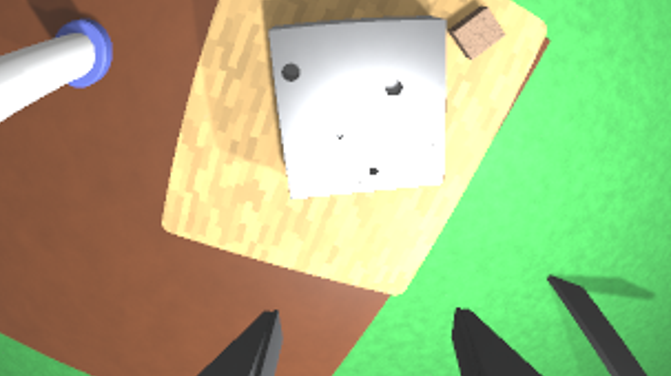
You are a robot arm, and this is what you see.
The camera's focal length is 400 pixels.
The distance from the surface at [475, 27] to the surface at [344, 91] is 18.1 centimetres.
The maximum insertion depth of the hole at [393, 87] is 1.5 centimetres.
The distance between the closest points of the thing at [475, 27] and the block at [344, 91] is 2.0 centimetres.
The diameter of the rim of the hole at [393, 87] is 2.0 centimetres.
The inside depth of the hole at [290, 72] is 3.4 centimetres.
